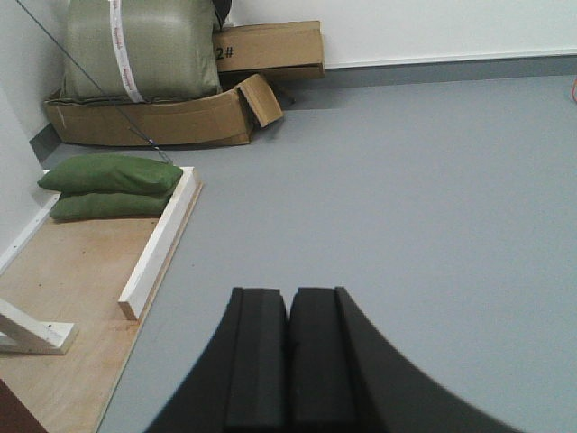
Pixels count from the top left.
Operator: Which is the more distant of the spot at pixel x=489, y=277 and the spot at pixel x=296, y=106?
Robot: It's the spot at pixel x=296, y=106.
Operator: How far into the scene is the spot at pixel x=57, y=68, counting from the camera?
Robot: 7.2 feet.
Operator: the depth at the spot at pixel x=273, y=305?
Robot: It's about 0.4 feet away.
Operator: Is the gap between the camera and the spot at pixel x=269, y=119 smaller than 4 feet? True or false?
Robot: False
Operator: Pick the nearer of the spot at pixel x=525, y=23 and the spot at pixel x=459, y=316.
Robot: Should be the spot at pixel x=459, y=316.
